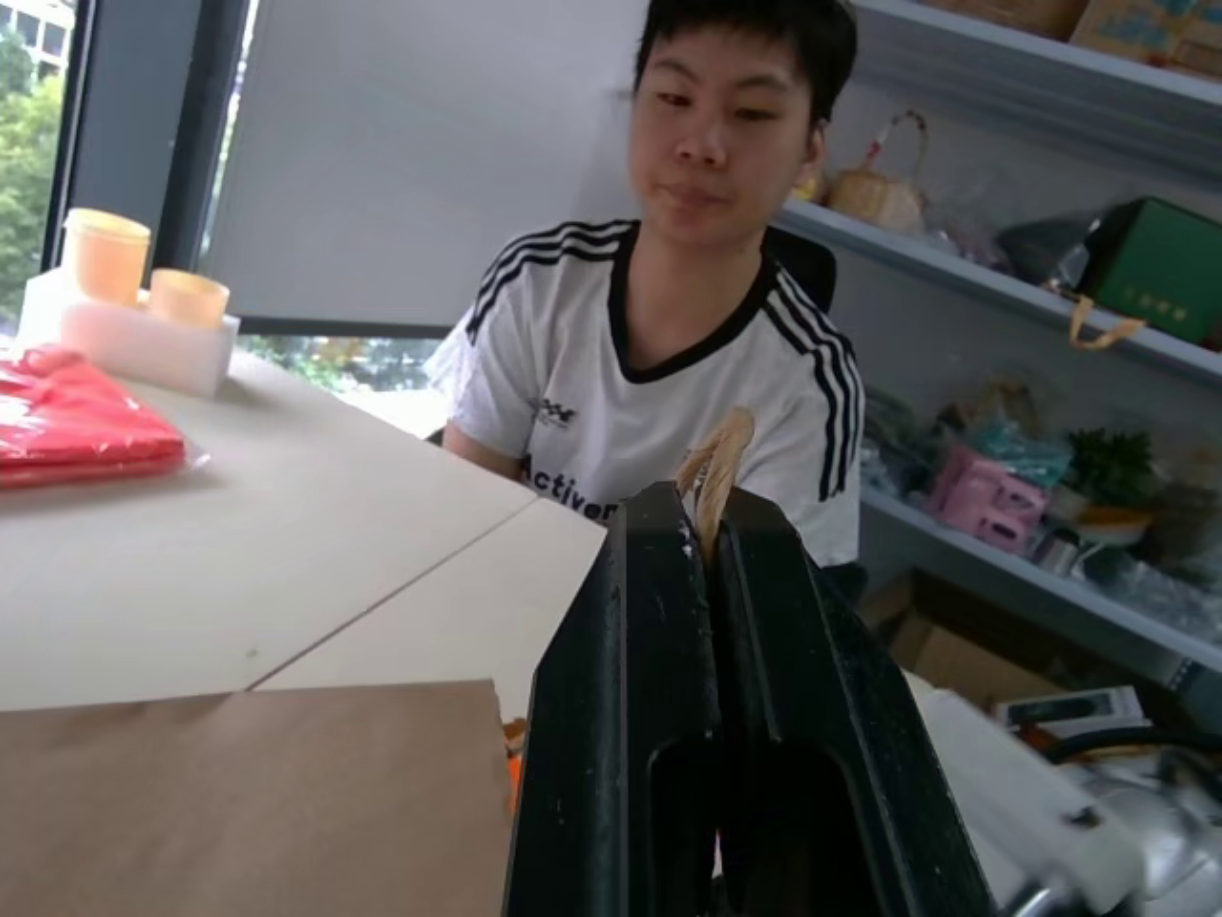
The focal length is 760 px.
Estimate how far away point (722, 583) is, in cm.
7.3
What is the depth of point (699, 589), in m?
0.070
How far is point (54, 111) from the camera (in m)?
0.945
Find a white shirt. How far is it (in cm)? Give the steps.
Pixel: (537, 377)
Endpoints: (447, 338), (861, 419)
Apparent size = √((861 − 447)² + (419 − 338)²) = 422 px
Physical size ≈ 45.9 cm
Distance = focal length × physical size / apparent size = 760 × 45.9 / 422 = 82.7 cm
